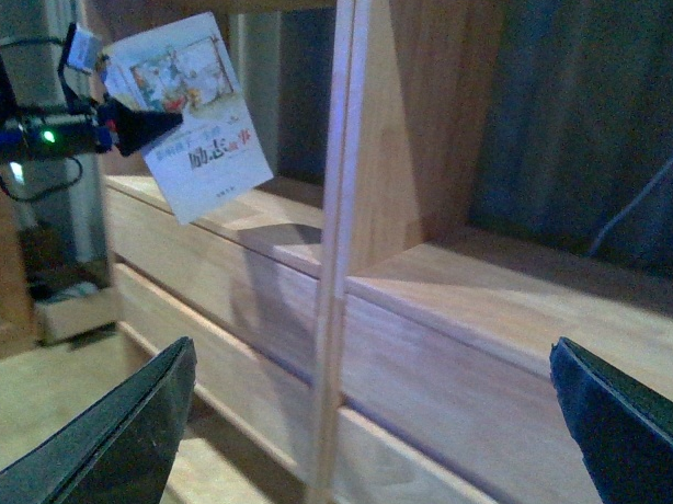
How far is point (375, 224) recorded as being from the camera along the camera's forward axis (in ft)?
1.666

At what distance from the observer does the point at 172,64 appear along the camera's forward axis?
0.460m

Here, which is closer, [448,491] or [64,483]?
[64,483]

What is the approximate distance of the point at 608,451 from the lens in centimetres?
8.2

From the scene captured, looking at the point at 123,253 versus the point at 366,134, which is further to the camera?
the point at 123,253

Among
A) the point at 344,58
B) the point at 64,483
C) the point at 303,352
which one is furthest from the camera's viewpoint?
the point at 303,352

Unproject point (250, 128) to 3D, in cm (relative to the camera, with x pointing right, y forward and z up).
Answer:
(-10.1, 51.1, 14.4)

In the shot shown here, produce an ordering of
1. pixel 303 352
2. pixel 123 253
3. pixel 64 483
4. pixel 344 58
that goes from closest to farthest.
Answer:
pixel 64 483 < pixel 344 58 < pixel 303 352 < pixel 123 253

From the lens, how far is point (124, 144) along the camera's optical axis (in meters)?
0.461

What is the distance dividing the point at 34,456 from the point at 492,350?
1.223 feet

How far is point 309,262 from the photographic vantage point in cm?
49.9

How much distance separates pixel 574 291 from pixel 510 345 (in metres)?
0.180

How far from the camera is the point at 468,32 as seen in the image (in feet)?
1.711

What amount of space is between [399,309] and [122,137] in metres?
0.341

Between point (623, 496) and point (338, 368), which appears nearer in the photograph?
point (623, 496)

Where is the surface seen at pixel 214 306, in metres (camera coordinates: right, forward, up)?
(-0.179, 0.638, -0.080)

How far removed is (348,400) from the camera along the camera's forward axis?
1.662 feet

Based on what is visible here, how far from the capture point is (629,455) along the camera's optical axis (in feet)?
0.253

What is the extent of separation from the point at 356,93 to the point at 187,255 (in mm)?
376

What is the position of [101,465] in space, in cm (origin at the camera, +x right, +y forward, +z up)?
(-3.6, 6.6, -3.3)

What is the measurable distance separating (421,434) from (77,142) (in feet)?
1.461

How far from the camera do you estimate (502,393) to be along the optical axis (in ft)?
1.223

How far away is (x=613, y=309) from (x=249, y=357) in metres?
0.451
